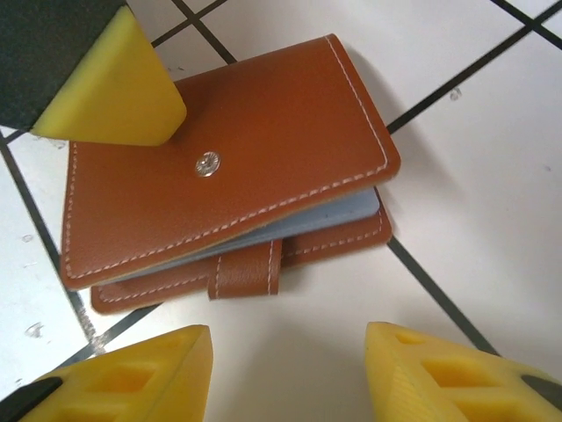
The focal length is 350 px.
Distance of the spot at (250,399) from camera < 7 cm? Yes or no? No.
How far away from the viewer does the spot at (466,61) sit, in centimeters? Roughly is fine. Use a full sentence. The spot at (466,61) appears at a camera distance of 13 cm.
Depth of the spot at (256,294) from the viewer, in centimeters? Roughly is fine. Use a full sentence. Measured from the camera, the spot at (256,294) is 11 cm away.
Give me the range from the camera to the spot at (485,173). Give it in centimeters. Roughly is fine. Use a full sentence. Seen from the camera, the spot at (485,173) lies at a depth of 12 cm.
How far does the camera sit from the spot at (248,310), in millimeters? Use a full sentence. From where the picture was taken, the spot at (248,310) is about 114 mm away.
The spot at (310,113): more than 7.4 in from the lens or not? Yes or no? No.
